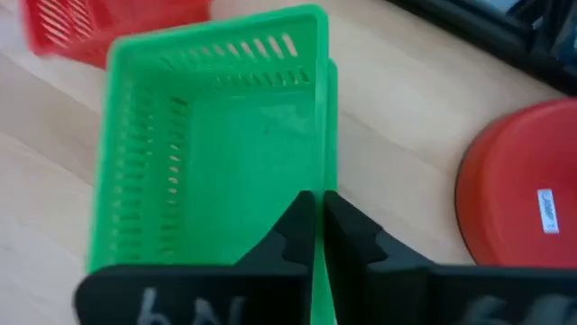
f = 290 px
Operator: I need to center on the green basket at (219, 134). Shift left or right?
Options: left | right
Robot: left
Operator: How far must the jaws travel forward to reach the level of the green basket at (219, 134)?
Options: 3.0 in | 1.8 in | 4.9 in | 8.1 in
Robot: 3.0 in
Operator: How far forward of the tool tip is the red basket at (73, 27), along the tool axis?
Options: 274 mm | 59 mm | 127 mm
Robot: 127 mm
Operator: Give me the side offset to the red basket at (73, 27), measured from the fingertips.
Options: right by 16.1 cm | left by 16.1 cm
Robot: left by 16.1 cm
